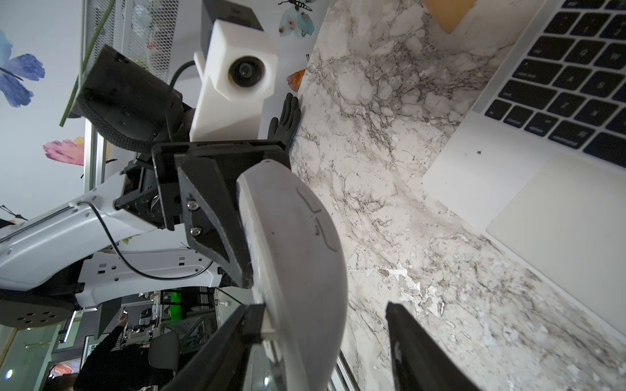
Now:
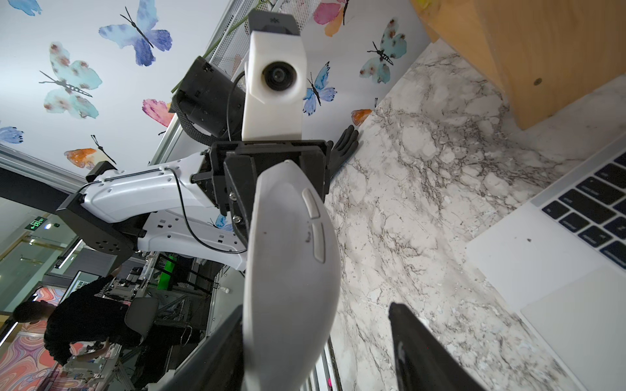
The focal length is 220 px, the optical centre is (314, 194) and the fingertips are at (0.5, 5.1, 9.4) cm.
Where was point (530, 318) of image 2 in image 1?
[496, 234]
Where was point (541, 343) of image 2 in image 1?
[512, 256]
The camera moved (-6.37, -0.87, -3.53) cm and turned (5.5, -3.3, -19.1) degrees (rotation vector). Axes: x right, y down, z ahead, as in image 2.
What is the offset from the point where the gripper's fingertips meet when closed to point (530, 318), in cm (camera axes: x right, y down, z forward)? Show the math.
Match in image 1: (496, 234)
Lens distortion: small
Corrected for the turn = (496, 234) rotated by (-5.5, 3.3, 19.1) degrees = (496, 324)
Parallax in x = 496 − 530 = -34 px
Pixels from centre = 496 − 314 = 182 px
Depth = (focal length × move right − pixels from centre × move ahead) / parallax = (220 × (-6.37) − 182 × (-3.53)) / (-34) = (-1401.4 − (-642.46)) / (-34) = -758.94 / (-34) = 22.3 cm
Right of the camera ≈ 22.0 cm
Down from the camera ≈ 11.8 cm
Offset = (right, down, depth) − fingertips = (22.0, 11.8, 22.3) − (0.5, 5.1, 9.4) = (21.5, 6.7, 12.9) cm
Is that point where the fingertips would close? no
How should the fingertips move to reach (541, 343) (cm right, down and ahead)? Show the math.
Match in image 1: (512, 256)
Lens distortion: small
Corrected for the turn = (512, 256) rotated by (-5.5, 3.3, 19.1) degrees = (508, 354)
Parallax in x = 508 − 541 = -33 px
Pixels from centre = 508 − 314 = 194 px
Depth = (focal length × move right − pixels from centre × move ahead) / parallax = (220 × (-6.37) − 194 × (-3.53)) / (-33) = (-1401.4 − (-684.82)) / (-33) = -716.58 / (-33) = 21.7 cm
Right of the camera ≈ 22.5 cm
Down from the camera ≈ 13.9 cm
Offset = (right, down, depth) − fingertips = (22.5, 13.9, 21.7) − (0.5, 5.1, 9.4) = (22.0, 8.8, 12.3) cm
Is that point where the fingertips would close? no
